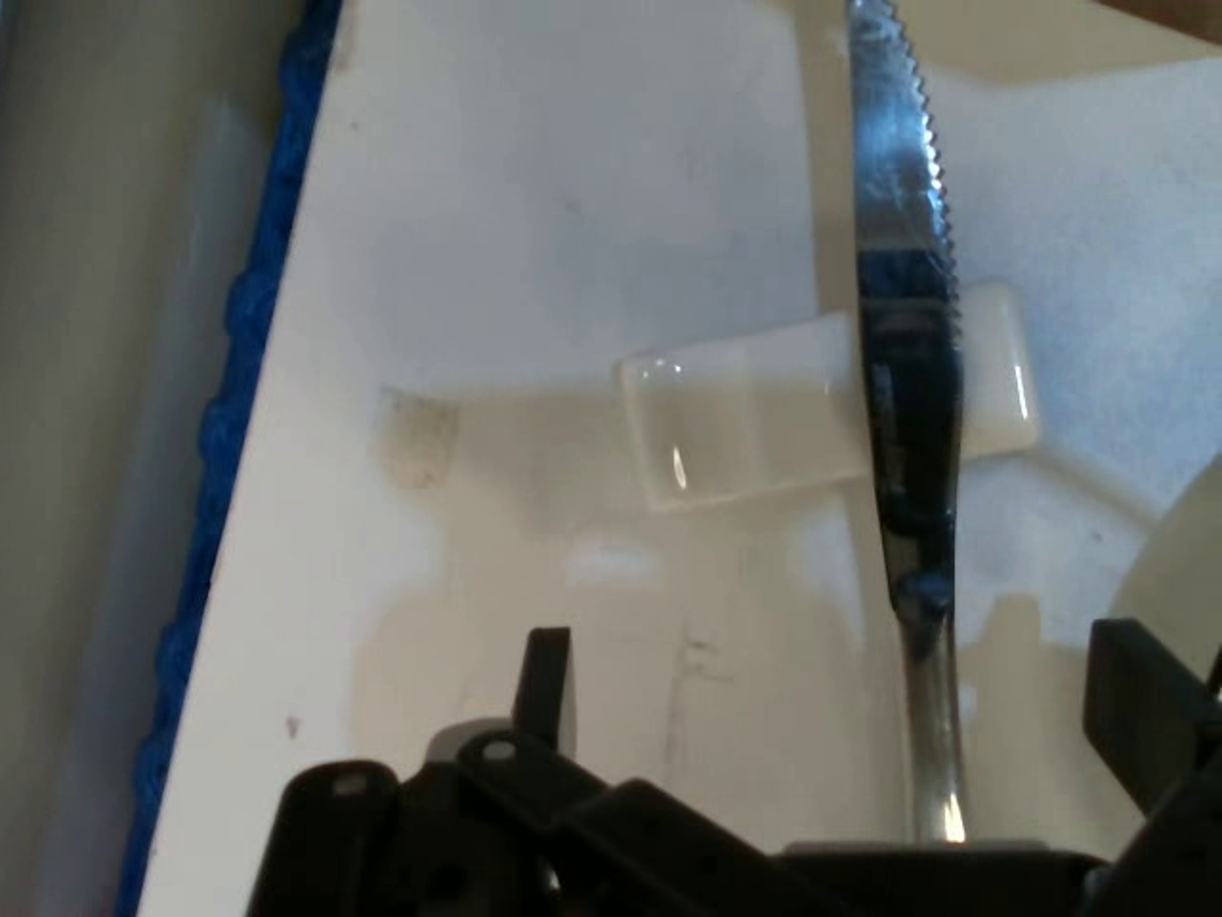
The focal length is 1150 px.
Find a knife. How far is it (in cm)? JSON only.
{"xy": [905, 256], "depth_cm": 20.3}
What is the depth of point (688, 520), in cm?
23.5
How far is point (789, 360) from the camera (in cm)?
21.3
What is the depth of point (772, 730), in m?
0.234
